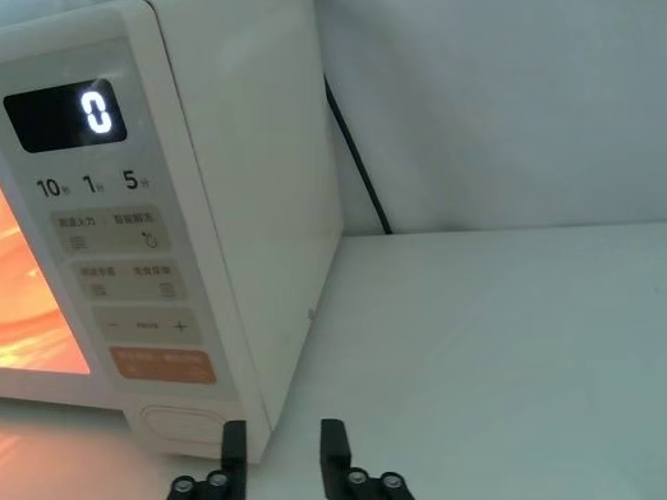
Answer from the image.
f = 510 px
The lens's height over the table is 25.1 centimetres.
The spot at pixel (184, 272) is 14.7 centimetres above the table.
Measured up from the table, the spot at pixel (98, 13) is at 25.4 centimetres.
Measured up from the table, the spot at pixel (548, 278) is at 0.0 centimetres.
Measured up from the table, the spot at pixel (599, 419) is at 0.0 centimetres.
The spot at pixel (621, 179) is 4.6 centimetres above the table.
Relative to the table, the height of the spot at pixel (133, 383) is 7.5 centimetres.
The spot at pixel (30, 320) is 4.9 centimetres above the table.
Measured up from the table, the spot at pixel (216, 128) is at 19.7 centimetres.
